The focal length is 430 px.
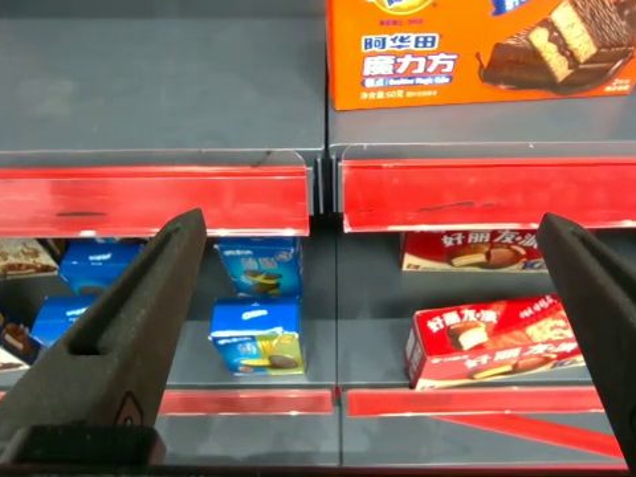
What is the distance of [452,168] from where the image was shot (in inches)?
8.93

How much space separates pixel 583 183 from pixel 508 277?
0.430 metres

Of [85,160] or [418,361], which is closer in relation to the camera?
[85,160]

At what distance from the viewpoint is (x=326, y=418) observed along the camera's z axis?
22.72 inches

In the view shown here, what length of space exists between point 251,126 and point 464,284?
473 mm

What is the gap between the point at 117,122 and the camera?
0.838ft

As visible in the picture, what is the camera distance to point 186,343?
0.603 meters

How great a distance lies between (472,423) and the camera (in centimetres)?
56.5

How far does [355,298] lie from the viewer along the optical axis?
63.0 cm

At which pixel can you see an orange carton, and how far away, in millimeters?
(492,54), 222 millimeters

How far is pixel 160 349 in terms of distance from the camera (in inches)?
3.72

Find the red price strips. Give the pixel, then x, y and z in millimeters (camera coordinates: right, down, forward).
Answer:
(119, 192), at (-107, -25, 242)

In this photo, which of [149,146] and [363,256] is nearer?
[149,146]

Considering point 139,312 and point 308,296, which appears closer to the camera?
point 139,312

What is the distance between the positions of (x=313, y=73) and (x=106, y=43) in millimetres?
149

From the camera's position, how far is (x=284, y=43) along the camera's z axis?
0.971ft

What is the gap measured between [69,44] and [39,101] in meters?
0.062

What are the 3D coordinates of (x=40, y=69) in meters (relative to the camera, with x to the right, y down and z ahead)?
(-0.180, -0.110, 0.291)

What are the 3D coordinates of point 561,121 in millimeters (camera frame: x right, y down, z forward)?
(136, -66, 234)
